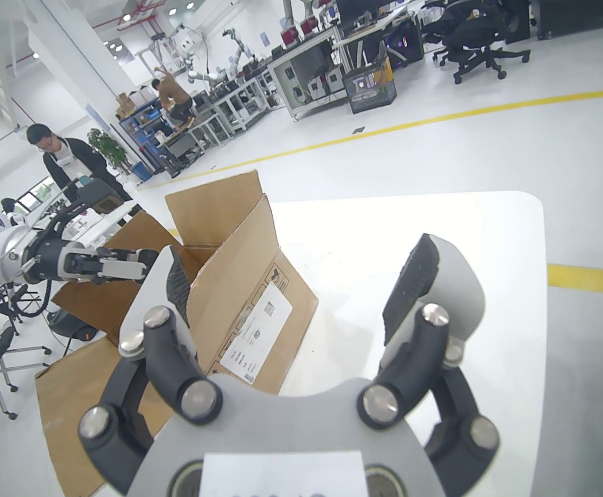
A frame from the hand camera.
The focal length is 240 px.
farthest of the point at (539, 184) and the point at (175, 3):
The point at (175, 3)
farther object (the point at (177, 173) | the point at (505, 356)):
The point at (177, 173)
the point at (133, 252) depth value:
0.38 meters
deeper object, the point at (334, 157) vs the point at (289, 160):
The point at (289, 160)
